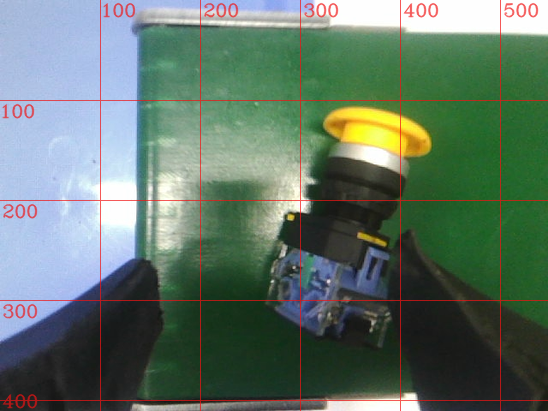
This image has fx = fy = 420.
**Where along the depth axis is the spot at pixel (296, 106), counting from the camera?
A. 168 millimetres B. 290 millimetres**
A

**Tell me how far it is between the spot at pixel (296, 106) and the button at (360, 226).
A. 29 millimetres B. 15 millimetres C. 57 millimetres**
C

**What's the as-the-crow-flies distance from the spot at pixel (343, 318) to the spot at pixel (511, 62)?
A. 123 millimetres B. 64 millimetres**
A

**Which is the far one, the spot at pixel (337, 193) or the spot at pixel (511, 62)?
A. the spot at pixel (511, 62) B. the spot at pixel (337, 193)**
A

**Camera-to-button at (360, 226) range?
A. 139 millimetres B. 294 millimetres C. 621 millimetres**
A

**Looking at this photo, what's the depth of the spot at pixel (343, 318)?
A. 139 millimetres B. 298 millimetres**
A

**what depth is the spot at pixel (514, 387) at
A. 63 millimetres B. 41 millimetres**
A

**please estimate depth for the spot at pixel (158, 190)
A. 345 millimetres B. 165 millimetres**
B

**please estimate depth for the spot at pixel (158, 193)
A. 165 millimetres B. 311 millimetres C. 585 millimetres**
A

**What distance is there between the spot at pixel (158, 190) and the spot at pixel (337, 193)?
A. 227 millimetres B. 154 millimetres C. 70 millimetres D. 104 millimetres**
C

